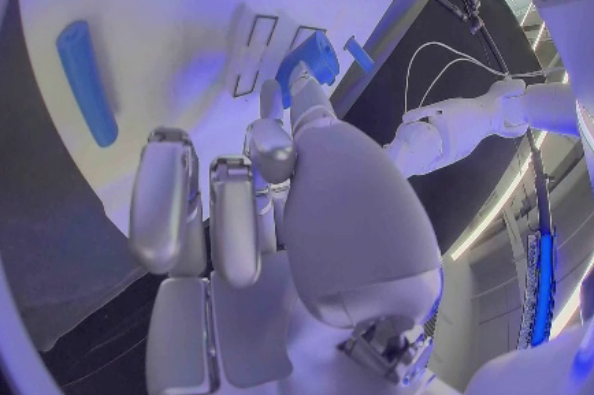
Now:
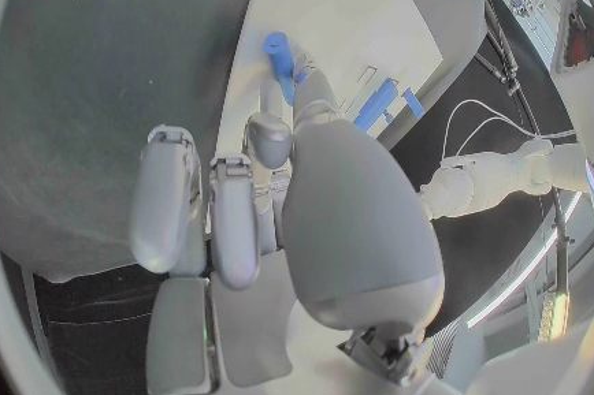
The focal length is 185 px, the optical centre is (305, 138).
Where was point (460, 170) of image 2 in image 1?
[426, 123]
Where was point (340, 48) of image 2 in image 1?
[200, 7]
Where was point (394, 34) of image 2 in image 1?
out of view
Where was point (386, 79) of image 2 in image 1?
[304, 34]
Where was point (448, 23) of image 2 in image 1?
out of view
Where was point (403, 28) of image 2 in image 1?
out of view
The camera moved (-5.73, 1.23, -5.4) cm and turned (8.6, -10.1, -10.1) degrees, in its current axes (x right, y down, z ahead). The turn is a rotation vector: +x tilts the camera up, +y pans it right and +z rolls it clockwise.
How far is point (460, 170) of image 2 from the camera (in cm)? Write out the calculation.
In image 1: (426, 123)
Lens distortion: too large to triangulate
Estimated depth ≈ 31.4 cm
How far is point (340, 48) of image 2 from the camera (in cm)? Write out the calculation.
In image 1: (200, 7)
Lens distortion: too large to triangulate
Estimated depth ≈ 14.3 cm
